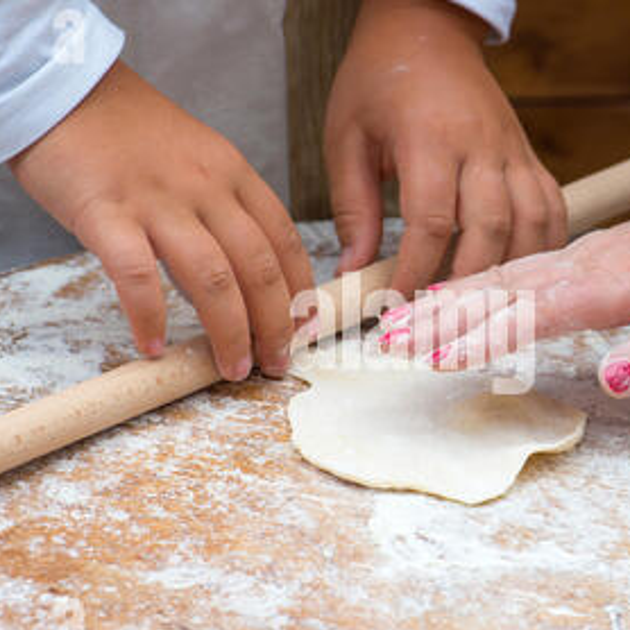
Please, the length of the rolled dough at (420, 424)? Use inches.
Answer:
About 4.1 in, I think.
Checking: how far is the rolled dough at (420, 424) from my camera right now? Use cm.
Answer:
About 58.6 cm.
